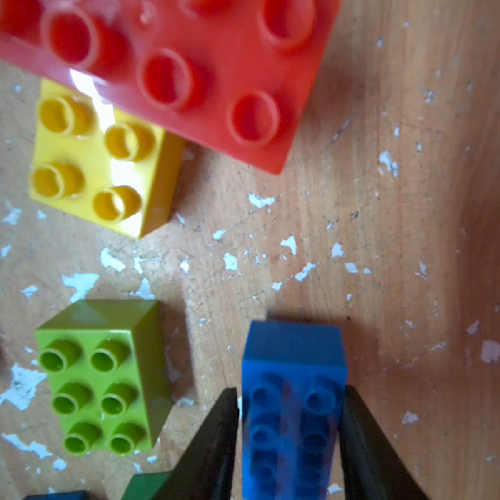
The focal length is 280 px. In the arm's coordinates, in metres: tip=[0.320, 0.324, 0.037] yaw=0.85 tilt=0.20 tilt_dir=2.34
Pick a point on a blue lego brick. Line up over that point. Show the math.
Blue lego brick: at (293, 389)
Where the gripper would land: (290, 404)
Offset right in the image ≈ 0.000 m
Offset up in the image ≈ 0.012 m
Image right, in the arm's axes = (cos(yaw), sin(yaw)) = (cos(0.85), sin(0.85)) = (0.660, 0.751)
Image up, in the arm's axes = (-sin(yaw), cos(yaw)) = (-0.751, 0.660)
Move = offset right × image right + offset up × image up = 0.000 × (0.660, 0.751) + 0.012 × (-0.751, 0.660) = (-0.009, 0.008) m
Target = tip + move = (0.320, 0.324) + (-0.009, 0.008) = (0.311, 0.332) m
Length of the move = √((-0.009)² + 0.008²) = 0.012 m
Lined up already (within 0.02 m)? 0.012 < 0.02, so yes
